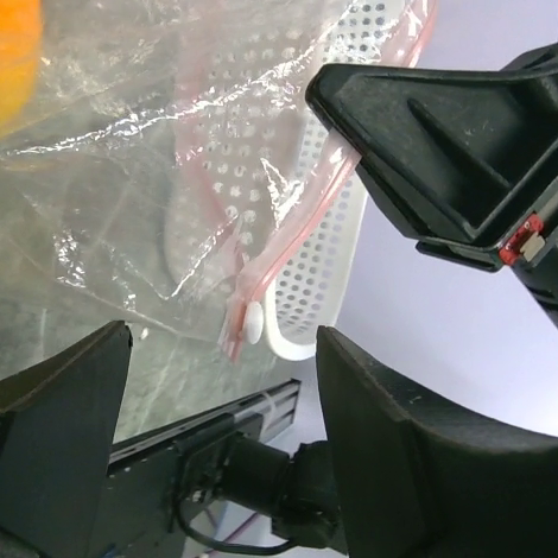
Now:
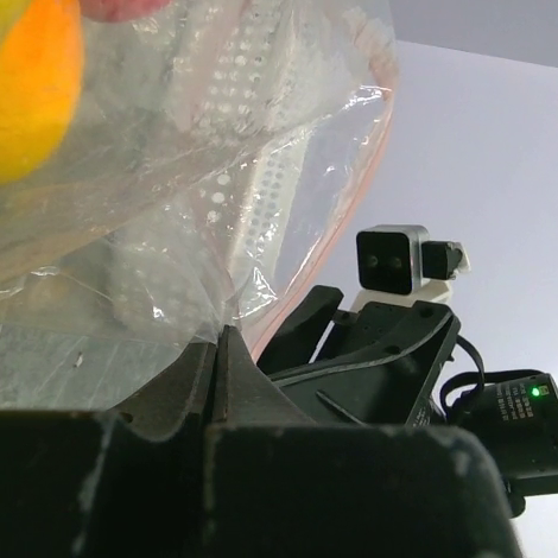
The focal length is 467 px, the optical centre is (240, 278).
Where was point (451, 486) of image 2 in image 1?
on the gripper
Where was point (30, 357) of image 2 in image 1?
[85, 331]
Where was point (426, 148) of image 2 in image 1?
hidden
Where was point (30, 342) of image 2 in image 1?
[83, 316]
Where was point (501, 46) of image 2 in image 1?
out of view
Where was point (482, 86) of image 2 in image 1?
out of view
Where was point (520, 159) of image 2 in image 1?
out of view
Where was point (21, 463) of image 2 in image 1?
on the gripper
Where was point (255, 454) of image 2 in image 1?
on the gripper
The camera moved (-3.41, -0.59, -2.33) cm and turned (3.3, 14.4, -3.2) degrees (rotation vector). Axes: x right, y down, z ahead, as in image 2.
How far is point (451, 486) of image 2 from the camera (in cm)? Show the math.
In image 1: it moves with the camera, so can't triangulate
Depth ≈ 3.1 cm
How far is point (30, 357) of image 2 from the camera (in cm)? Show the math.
In image 1: (85, 331)
Lens distortion: small
With the camera's turn undone = (85, 331) rotated by (-3.3, -14.4, 3.2) degrees = (-67, 354)
Disparity in x = -67 - 30 = -97 px
Pixels from centre = -67 - 240 = -307 px
Depth = (focal length · move right - pixels from centre · move ahead) / disparity = (467 · (-3.41) - (-307) · (-2.33)) / (-97) = (-1592.47 - 715.31) / (-97) = -2307.78 / (-97) = 23.8 cm
